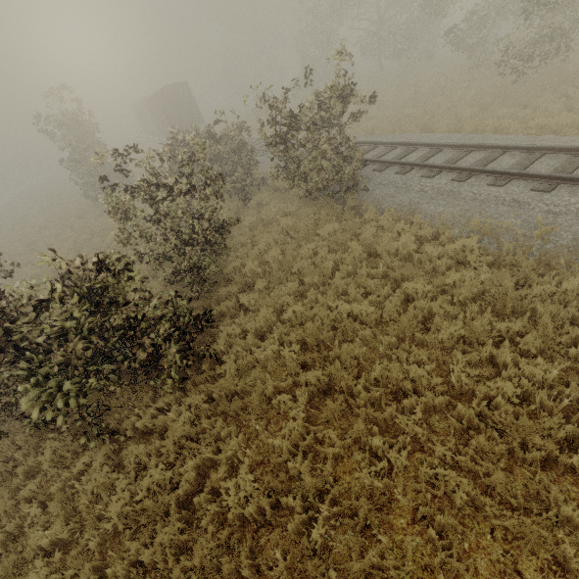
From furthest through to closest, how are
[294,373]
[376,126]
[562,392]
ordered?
[376,126]
[294,373]
[562,392]

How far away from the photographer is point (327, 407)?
5278mm

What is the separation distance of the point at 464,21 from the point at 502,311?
1913 cm

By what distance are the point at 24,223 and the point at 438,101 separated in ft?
110

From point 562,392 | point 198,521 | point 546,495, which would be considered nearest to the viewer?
point 546,495

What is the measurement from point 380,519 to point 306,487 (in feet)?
3.91

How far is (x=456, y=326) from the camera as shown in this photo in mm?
5690

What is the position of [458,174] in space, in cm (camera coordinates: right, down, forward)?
(493, -333, 903)

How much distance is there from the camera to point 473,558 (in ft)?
11.9

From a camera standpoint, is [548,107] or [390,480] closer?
[390,480]

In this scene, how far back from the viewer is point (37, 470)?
6710 millimetres

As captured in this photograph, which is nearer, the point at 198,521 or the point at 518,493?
the point at 518,493

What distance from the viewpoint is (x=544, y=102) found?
40.2 ft

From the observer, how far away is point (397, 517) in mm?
4131

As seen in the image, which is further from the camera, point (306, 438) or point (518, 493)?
point (306, 438)

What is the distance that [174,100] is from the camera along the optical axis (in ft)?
96.4

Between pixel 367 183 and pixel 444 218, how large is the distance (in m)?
3.76

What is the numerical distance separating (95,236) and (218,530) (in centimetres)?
1737

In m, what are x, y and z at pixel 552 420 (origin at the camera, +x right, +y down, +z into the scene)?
(3.46, 1.73, 4.09)

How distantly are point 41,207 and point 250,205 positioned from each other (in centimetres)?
2874

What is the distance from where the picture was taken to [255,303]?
8344 millimetres

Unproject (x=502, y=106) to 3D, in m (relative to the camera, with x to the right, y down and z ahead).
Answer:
(8.84, -7.61, 12.86)

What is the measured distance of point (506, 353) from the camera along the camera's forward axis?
497 centimetres
